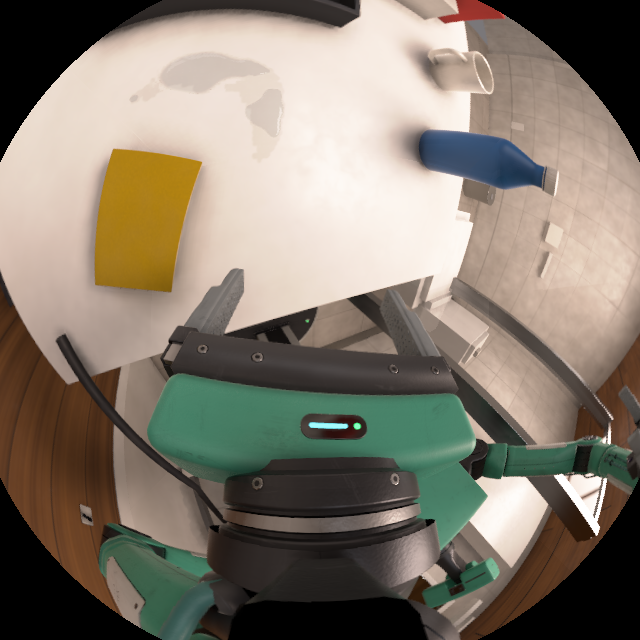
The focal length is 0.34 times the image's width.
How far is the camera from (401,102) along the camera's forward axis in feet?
0.598

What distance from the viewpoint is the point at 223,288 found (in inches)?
4.85

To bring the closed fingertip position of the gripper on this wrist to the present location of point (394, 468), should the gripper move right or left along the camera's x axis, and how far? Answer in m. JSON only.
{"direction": "right", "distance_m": 0.023}

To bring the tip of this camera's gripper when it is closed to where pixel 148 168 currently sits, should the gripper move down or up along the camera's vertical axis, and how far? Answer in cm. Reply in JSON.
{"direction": "up", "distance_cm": 10.3}

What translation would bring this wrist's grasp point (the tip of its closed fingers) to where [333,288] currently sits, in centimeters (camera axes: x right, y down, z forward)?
(2.4, -2.6, 17.2)

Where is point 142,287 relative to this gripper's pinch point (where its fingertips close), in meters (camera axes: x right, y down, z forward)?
(-0.172, -0.008, -0.003)

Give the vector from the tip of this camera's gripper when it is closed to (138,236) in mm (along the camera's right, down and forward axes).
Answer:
(-160, -51, -29)

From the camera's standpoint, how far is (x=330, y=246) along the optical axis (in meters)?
0.287

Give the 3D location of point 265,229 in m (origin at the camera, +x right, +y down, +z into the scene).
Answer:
(-0.063, -0.105, 0.229)

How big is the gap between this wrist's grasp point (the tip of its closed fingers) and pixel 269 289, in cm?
13.3

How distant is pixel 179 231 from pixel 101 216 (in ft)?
0.274

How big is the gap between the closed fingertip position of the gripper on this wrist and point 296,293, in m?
0.146

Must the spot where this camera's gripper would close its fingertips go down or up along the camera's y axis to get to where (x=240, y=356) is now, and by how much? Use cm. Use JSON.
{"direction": "down", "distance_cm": 3.6}

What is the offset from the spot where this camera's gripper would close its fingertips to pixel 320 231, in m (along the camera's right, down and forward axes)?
(0.004, -0.092, 0.102)

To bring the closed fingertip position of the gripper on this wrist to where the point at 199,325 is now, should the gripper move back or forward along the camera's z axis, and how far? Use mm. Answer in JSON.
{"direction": "back", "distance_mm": 69}

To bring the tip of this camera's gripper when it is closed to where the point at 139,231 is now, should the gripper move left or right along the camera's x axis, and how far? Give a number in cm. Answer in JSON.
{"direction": "left", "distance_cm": 15.8}

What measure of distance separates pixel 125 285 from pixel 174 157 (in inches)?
5.04

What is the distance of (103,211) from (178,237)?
0.084m

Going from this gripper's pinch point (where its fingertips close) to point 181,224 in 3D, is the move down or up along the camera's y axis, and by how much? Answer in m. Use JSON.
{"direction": "up", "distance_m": 0.062}

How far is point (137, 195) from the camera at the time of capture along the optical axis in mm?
114
